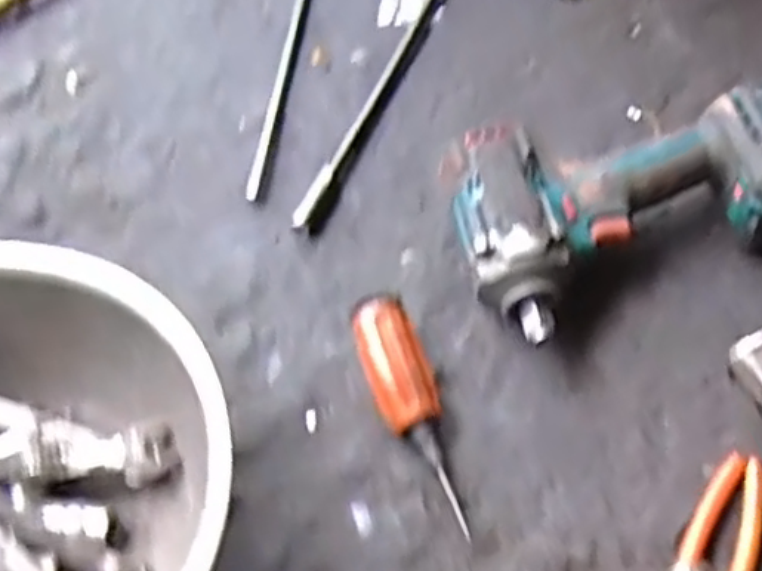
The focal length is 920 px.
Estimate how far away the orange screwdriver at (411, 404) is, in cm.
51.2
